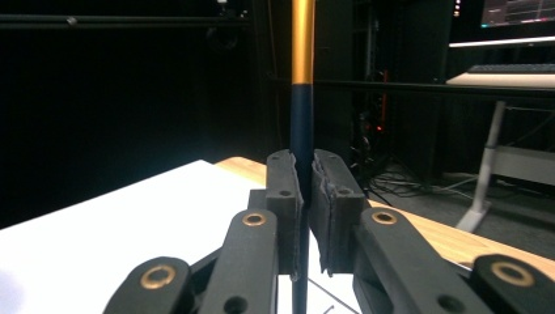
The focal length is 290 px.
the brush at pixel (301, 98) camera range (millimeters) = 88
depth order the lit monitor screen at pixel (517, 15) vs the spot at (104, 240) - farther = lit monitor screen at pixel (517, 15)
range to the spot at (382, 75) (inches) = 72.4
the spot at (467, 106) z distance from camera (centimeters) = 167.4
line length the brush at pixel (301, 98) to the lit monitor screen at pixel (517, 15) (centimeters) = 151.7
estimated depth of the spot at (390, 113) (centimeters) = 191.4
